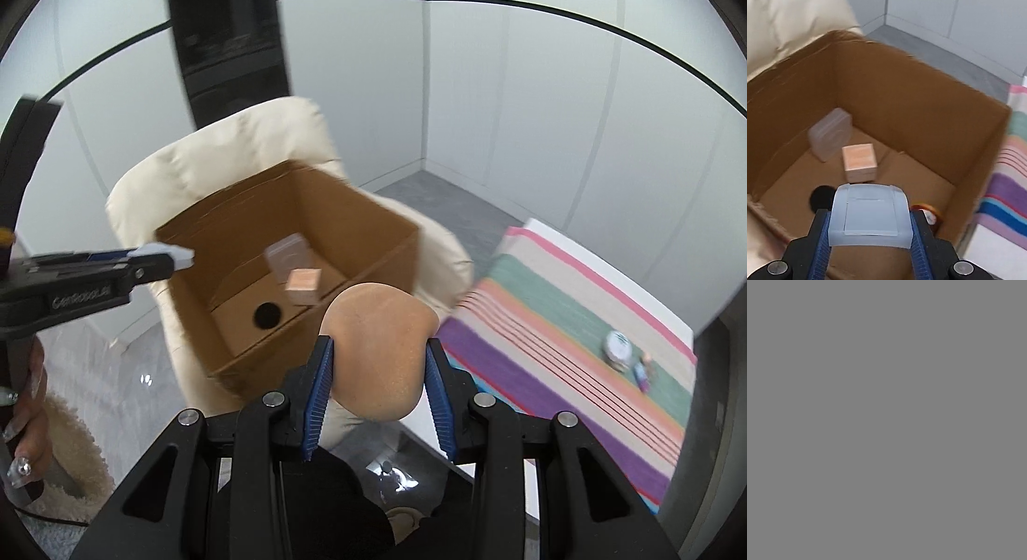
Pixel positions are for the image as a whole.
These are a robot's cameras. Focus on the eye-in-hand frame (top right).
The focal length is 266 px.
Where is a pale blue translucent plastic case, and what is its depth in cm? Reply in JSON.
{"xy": [868, 215], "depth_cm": 11.5}
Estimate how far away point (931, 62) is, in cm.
134.8
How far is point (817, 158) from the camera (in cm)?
50.0
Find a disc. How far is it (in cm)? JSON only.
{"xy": [822, 198], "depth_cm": 44.7}
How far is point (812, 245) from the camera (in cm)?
9.2
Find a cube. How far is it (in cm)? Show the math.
Location: (860, 162)
Edges: (843, 165), (876, 162)
Span in pixels = √((876 - 843)² + (165 - 162)²) = 33 px
Actual span ≈ 5.6 cm
Depth = focal length · actual span / span in pixels = 266 · 5.6 / 33 = 45.1 cm
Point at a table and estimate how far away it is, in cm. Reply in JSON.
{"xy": [1020, 259], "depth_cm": 36.3}
